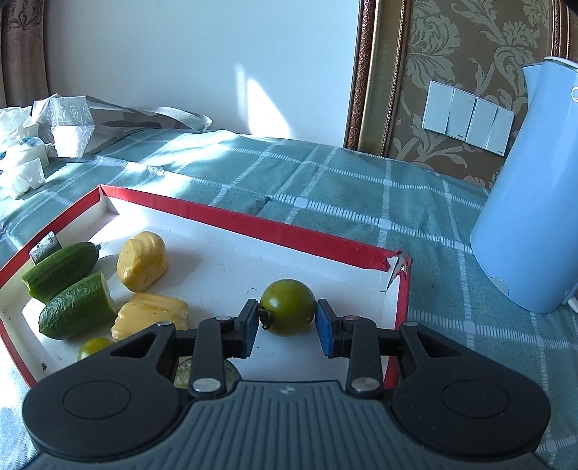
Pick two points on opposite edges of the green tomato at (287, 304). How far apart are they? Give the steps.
Real span ≈ 3.0 cm
Endpoints: (287, 279), (287, 335)
Span in pixels = 335 − 279 = 56 px
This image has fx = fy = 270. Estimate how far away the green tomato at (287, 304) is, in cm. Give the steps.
Depth = focal length × real span ÷ span in pixels = 270 × 3.0 ÷ 56 = 14.5 cm
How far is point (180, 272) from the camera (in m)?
0.200
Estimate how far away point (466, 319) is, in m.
0.180
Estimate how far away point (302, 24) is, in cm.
40.5
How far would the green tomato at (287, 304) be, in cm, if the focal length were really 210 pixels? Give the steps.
Depth = focal length × real span ÷ span in pixels = 210 × 3.0 ÷ 56 = 11.2 cm
